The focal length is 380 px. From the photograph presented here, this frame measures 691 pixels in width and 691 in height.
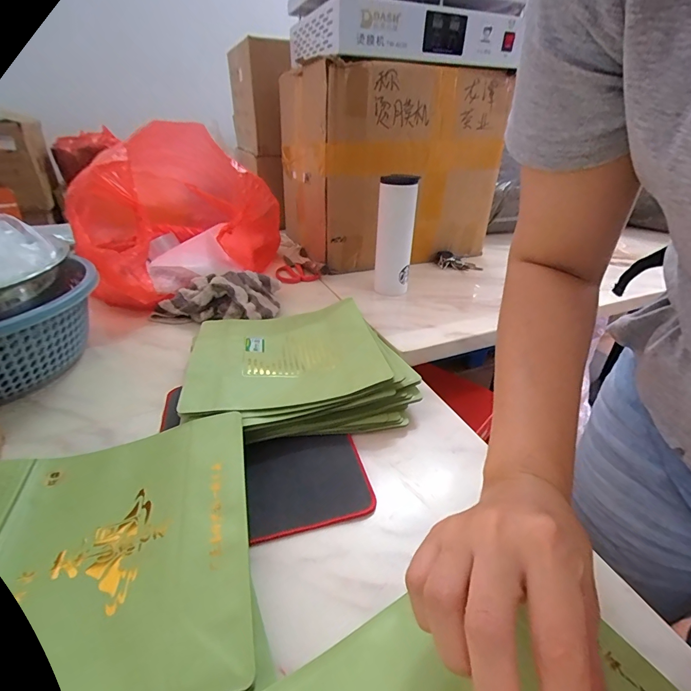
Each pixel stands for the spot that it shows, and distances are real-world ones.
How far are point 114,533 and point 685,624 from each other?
587 mm

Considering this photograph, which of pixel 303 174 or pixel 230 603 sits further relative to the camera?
pixel 303 174

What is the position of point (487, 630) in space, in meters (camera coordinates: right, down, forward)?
(0.052, 0.105, 0.141)

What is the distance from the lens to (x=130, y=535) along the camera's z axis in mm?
303

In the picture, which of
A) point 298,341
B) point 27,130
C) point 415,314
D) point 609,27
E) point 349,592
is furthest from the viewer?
point 27,130

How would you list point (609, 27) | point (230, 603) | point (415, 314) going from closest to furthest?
point (609, 27) < point (230, 603) < point (415, 314)

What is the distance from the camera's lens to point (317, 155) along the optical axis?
0.764 meters

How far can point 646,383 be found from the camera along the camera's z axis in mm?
345

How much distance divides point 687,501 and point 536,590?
297 mm

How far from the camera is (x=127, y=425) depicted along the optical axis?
0.448 metres

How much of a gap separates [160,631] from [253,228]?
72.2 cm

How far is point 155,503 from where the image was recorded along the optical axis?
1.053 feet

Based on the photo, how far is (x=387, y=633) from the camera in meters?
0.218

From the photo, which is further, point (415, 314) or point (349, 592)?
point (415, 314)

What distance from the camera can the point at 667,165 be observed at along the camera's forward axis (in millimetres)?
181

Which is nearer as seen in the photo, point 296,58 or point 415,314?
point 415,314

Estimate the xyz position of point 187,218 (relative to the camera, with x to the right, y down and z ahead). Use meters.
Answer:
(-0.420, -0.339, 1.007)

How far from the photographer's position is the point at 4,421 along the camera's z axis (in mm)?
443

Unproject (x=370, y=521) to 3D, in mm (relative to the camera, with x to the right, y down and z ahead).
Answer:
(23, 158, 343)

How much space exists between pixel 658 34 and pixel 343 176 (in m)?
0.637

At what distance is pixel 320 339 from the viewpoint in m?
0.526

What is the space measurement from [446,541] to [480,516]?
21 mm

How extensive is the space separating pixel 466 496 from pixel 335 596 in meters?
0.156
